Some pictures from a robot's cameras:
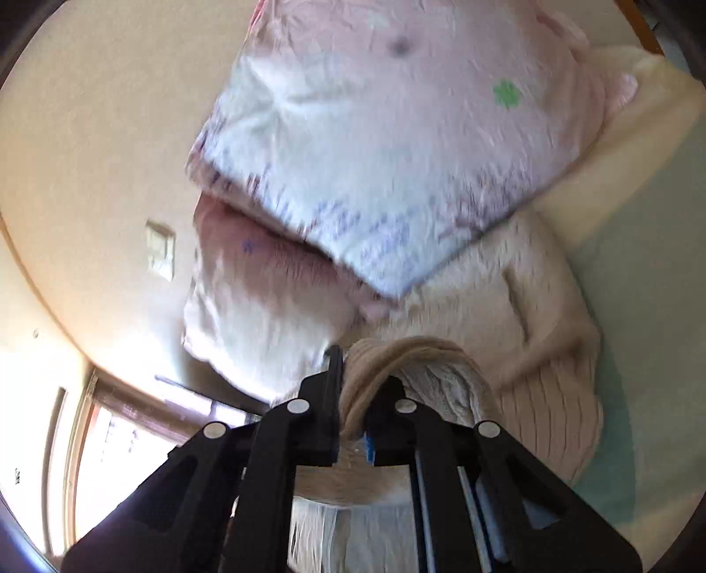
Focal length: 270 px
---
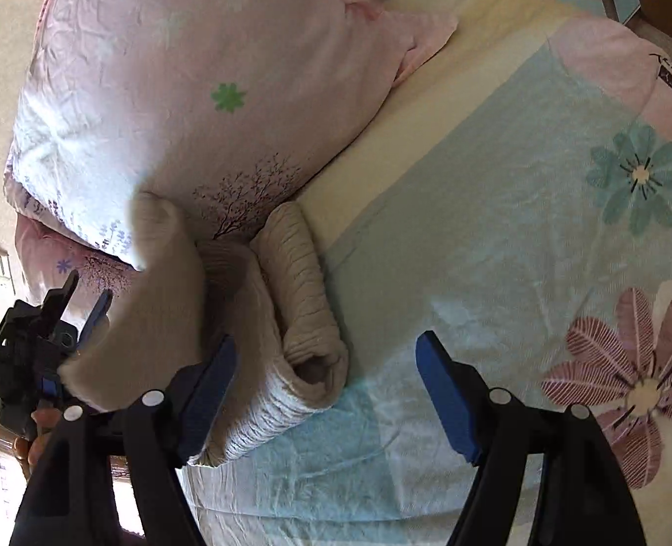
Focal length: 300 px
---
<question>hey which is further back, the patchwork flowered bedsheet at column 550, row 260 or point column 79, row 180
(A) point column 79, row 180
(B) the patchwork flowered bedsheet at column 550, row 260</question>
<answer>(A) point column 79, row 180</answer>
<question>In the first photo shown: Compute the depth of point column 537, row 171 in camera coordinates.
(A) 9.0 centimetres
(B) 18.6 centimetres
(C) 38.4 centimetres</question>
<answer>(B) 18.6 centimetres</answer>
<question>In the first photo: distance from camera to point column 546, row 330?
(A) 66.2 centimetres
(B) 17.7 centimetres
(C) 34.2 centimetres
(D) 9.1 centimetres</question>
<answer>(B) 17.7 centimetres</answer>
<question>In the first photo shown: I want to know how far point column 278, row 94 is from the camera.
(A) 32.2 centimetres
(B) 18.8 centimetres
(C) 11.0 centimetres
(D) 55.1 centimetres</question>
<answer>(B) 18.8 centimetres</answer>
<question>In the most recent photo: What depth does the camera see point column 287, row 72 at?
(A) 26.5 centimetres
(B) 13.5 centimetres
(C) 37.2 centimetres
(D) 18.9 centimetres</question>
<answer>(D) 18.9 centimetres</answer>
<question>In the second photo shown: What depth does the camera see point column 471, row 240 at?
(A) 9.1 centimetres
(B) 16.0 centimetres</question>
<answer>(B) 16.0 centimetres</answer>
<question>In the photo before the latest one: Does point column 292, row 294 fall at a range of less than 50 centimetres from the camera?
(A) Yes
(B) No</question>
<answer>(A) Yes</answer>
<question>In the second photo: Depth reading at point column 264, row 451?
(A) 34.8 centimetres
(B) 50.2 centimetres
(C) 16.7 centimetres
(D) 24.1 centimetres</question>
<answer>(D) 24.1 centimetres</answer>
